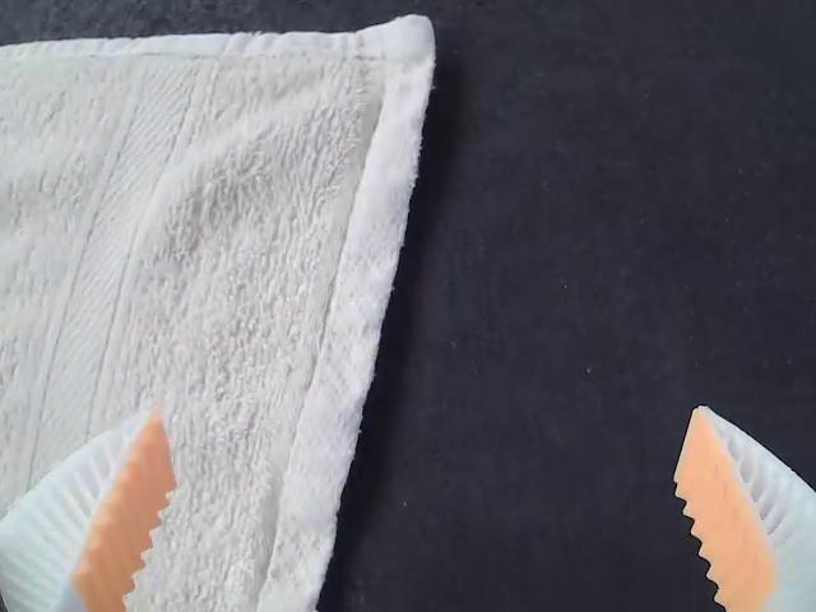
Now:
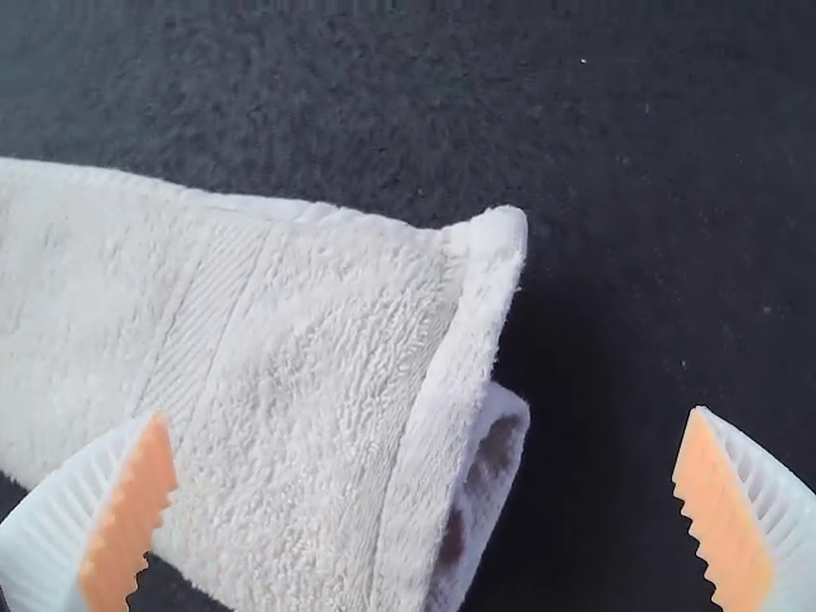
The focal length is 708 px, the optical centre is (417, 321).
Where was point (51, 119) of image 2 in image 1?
out of view
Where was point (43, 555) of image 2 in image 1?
on the gripper
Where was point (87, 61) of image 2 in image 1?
out of view
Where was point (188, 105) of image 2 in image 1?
out of view
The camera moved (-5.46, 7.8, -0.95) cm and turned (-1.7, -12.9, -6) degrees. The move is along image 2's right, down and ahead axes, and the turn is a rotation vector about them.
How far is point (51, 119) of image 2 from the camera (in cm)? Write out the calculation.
Same point in image 1: out of view, so can't triangulate
Depth by eye: about 23.2 cm
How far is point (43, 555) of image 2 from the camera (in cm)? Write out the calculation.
Same point in image 1: it moves with the camera, so can't triangulate
Depth by eye: about 8.4 cm
